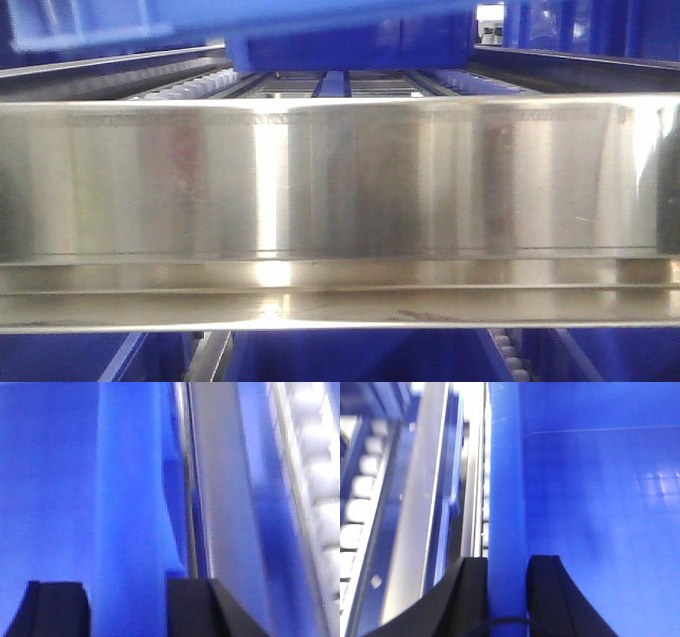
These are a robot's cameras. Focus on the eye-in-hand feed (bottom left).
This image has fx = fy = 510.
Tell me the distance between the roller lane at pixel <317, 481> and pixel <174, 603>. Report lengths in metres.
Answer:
0.308 metres
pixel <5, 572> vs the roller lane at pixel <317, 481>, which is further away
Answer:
the roller lane at pixel <317, 481>
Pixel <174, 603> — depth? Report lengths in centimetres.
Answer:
10.1 centimetres
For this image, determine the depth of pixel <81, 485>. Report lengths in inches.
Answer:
11.7 inches
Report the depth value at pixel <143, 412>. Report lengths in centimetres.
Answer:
11.4 centimetres
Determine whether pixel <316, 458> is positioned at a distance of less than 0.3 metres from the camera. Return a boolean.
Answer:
false
